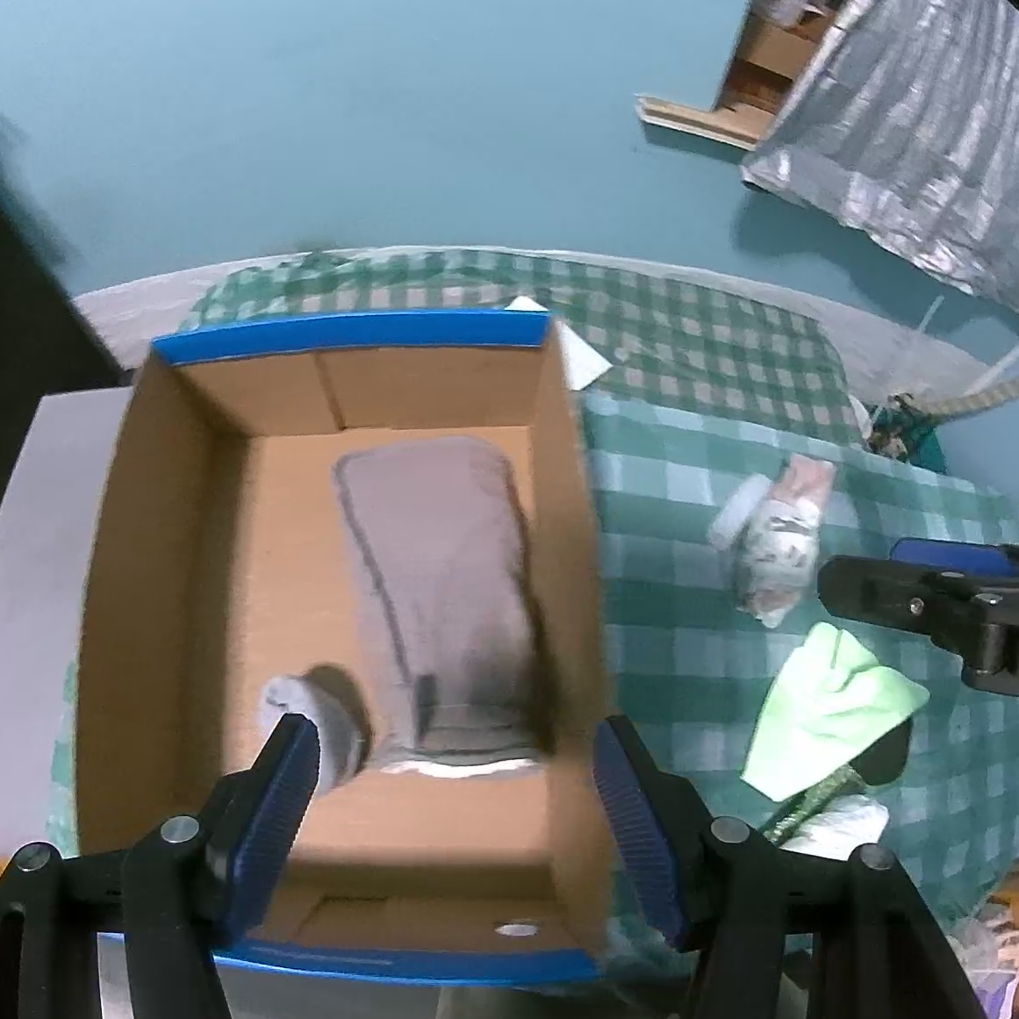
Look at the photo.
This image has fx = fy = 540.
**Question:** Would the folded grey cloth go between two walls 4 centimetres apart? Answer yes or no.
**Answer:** No

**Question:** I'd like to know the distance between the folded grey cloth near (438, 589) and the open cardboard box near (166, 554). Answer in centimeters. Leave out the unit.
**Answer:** 15.9

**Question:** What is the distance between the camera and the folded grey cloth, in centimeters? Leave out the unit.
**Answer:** 27.9

